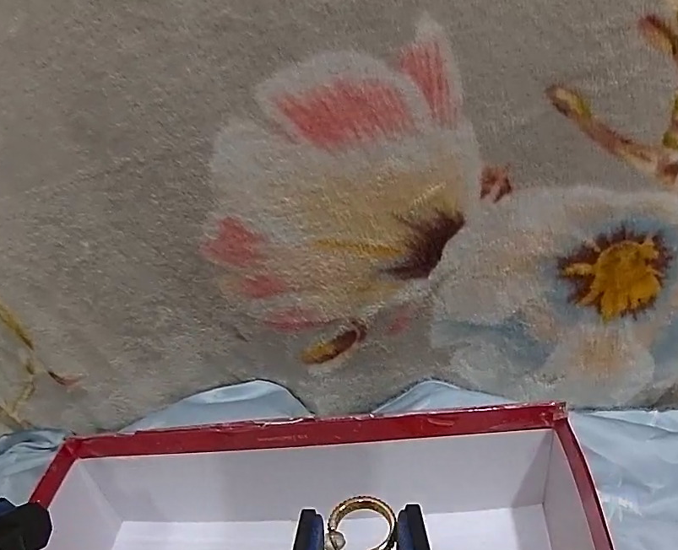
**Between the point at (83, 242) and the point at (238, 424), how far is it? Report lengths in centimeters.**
About 17.7 cm.

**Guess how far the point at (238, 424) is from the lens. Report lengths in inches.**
About 11.8 in.

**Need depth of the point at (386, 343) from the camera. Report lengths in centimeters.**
About 36.1 cm.

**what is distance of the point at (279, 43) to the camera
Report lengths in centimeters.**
About 25.1 cm.

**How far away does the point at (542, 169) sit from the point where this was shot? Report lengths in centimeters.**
About 27.1 cm.

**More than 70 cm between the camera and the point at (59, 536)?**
No.

